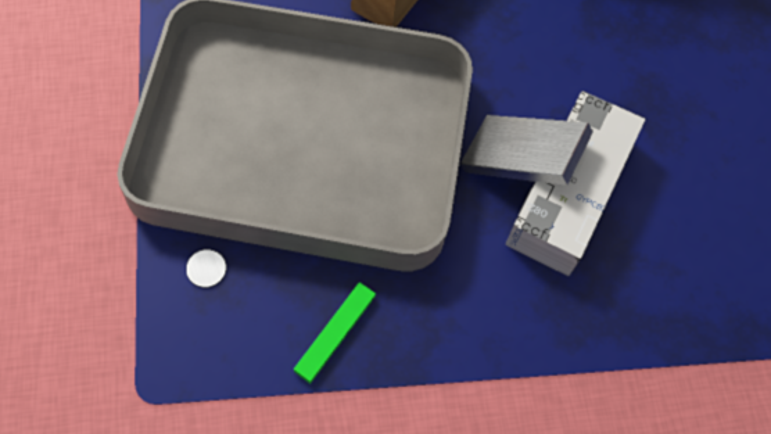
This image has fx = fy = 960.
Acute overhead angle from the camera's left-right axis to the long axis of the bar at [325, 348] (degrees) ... 55
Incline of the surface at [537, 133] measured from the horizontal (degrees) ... 35
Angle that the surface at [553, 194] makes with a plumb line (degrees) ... 90
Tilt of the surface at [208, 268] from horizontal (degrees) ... 0
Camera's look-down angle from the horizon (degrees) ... 66
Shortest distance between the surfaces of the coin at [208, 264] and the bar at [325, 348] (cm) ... 7.1
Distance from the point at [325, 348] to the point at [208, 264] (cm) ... 9.1
